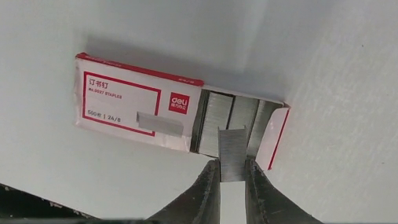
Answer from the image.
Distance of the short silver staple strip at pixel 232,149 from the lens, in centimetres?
14.8 cm
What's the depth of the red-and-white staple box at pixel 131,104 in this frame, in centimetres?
16.9 cm
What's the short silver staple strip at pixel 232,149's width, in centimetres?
1.3 cm
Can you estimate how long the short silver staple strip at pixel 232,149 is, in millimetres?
25 mm
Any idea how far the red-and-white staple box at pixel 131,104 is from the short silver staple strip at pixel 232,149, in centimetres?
6.4 cm
